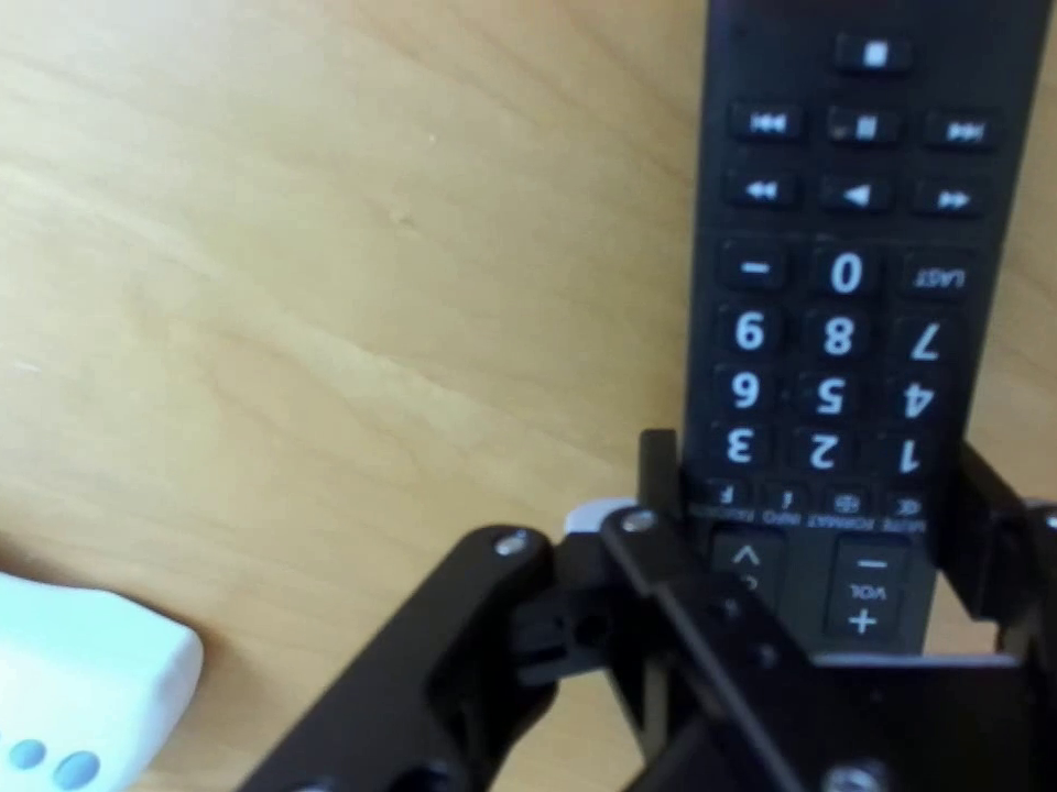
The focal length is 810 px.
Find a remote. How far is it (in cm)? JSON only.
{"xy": [868, 91], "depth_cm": 12.0}
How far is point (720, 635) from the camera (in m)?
0.091
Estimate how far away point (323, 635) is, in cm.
21.6
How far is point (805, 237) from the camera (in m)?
0.128
